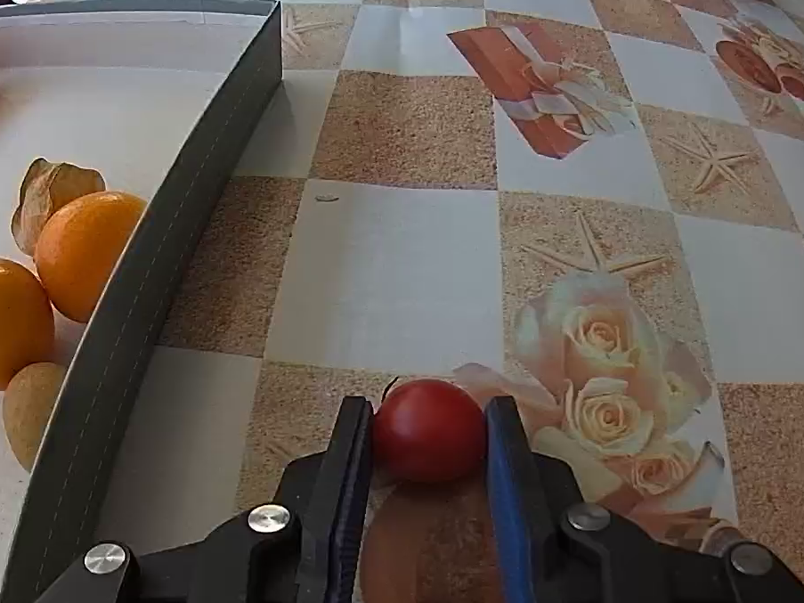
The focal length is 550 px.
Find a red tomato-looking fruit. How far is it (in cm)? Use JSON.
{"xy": [431, 435], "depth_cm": 10.9}
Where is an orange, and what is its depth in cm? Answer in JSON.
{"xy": [80, 242], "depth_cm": 11.5}
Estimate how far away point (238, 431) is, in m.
0.123
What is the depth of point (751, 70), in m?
0.253
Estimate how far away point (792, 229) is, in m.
0.179
